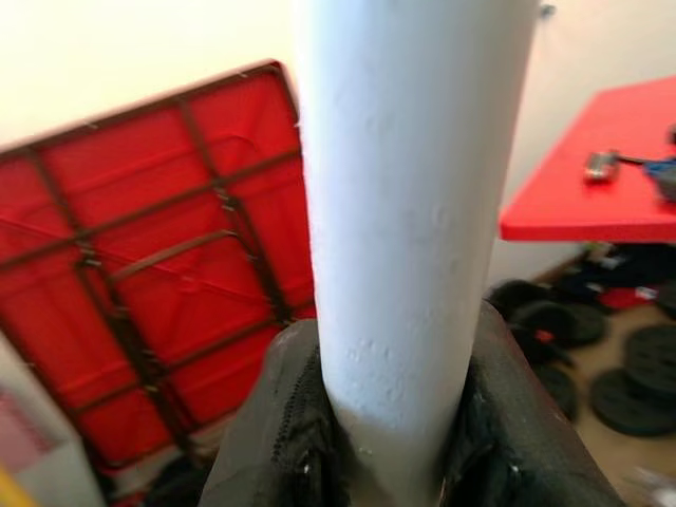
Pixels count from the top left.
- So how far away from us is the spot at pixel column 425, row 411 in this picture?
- 64 millimetres
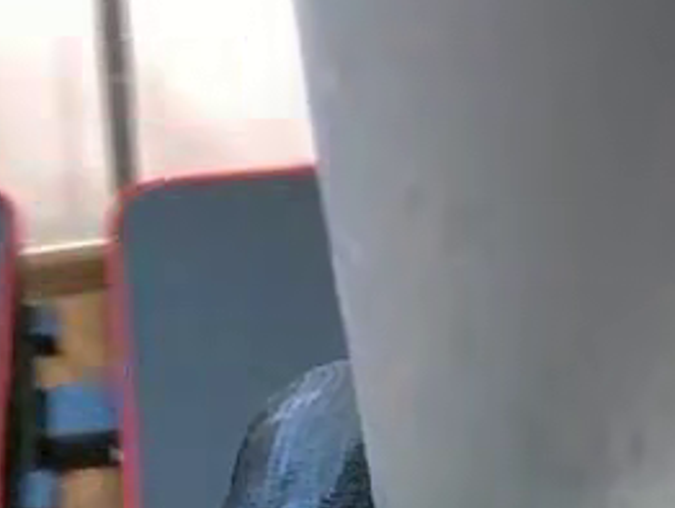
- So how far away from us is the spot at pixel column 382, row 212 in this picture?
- 53 millimetres
